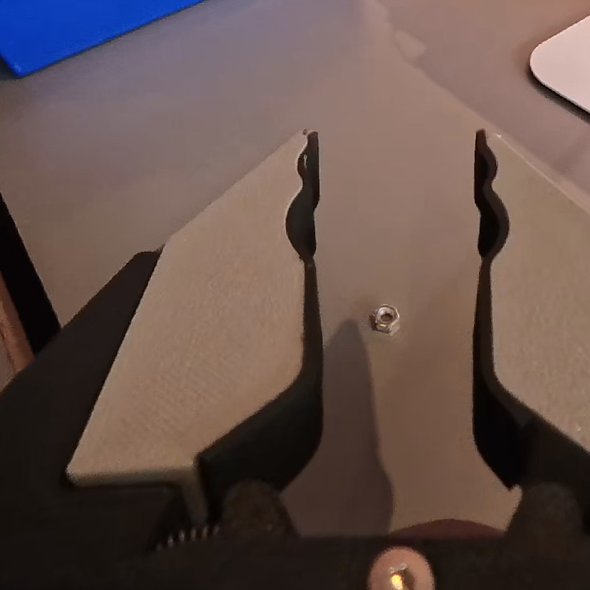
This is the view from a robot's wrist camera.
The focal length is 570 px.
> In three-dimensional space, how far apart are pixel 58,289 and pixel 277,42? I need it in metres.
That's roughly 0.196 m.
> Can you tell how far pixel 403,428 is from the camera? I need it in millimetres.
I'd estimate 215 mm.
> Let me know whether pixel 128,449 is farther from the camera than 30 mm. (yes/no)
yes
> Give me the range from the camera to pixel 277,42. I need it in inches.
It's 13.9 in away.
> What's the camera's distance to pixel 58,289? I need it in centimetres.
Around 27.7 cm.
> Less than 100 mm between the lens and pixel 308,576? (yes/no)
yes
